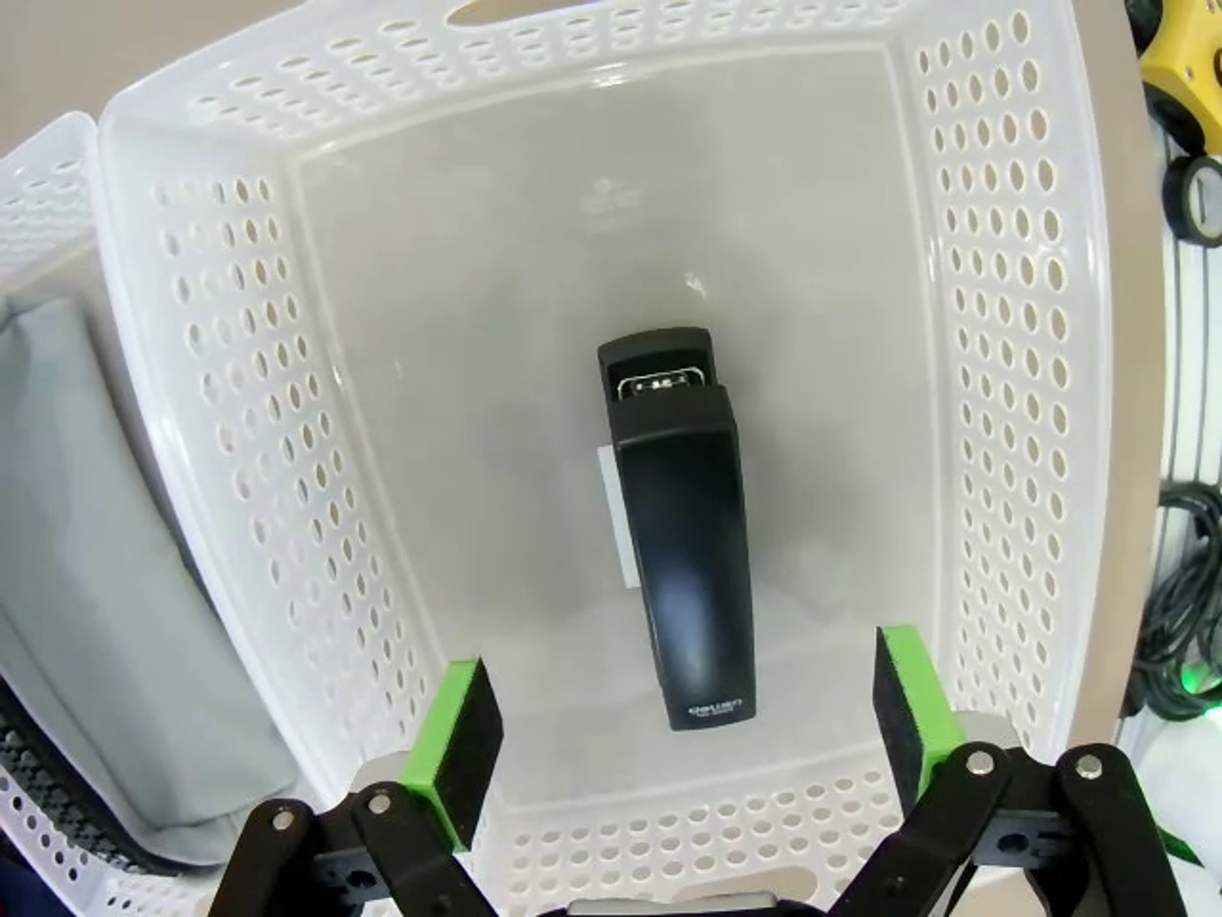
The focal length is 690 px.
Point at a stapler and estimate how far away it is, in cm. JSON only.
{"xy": [684, 564], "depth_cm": 16.6}
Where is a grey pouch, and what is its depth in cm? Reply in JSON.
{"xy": [94, 574], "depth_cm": 18.1}
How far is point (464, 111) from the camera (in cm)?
17.3
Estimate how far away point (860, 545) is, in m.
0.22
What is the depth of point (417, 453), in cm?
20.9
